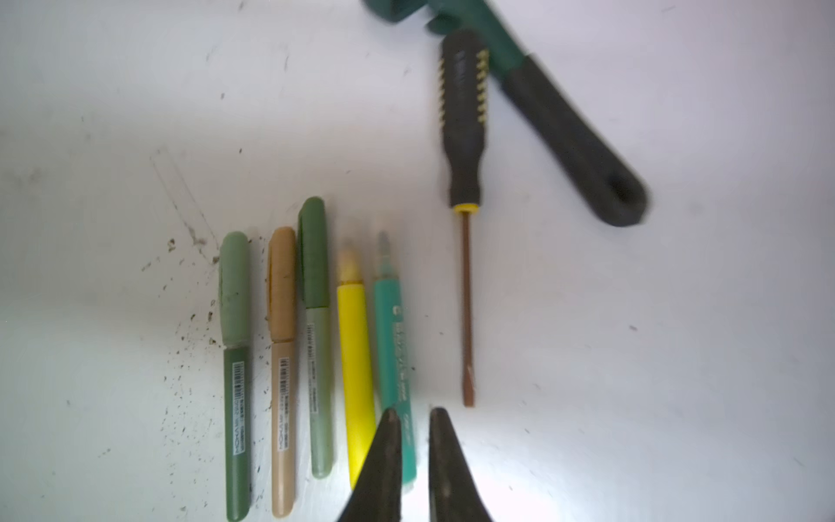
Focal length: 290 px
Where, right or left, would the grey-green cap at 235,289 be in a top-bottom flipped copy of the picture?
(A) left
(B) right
A
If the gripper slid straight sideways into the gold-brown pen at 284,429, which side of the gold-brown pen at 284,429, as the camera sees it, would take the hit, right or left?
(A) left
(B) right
B
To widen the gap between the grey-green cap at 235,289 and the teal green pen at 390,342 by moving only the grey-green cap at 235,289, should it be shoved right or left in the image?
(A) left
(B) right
A
